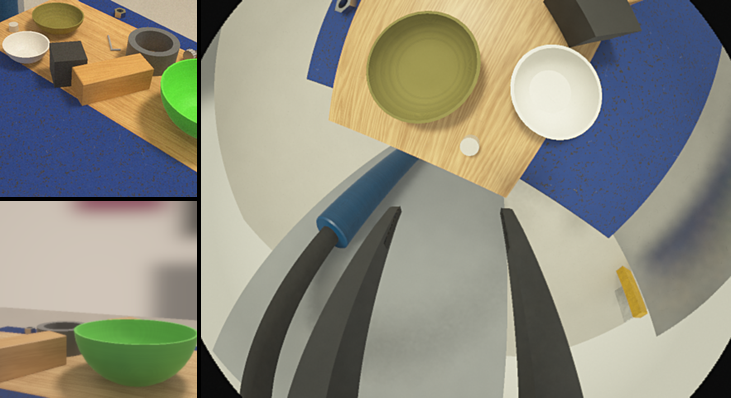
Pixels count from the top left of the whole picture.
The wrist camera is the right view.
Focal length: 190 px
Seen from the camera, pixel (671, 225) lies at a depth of 193 mm.
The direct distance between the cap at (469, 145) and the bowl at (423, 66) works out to 100 mm.
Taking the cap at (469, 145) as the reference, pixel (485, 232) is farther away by 443 mm.
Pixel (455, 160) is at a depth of 216 mm.
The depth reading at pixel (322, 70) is 158 mm.
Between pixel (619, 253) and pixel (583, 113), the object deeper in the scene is pixel (619, 253).
